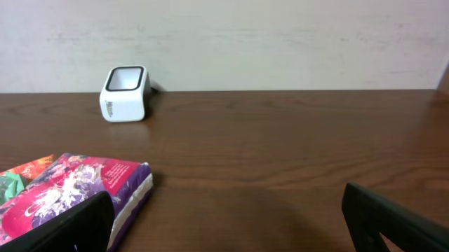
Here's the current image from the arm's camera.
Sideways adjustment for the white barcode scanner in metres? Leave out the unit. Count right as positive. -0.201
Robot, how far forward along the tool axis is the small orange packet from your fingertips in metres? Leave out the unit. 0.184
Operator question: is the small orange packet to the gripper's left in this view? yes
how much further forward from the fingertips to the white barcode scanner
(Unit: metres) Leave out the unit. 0.389
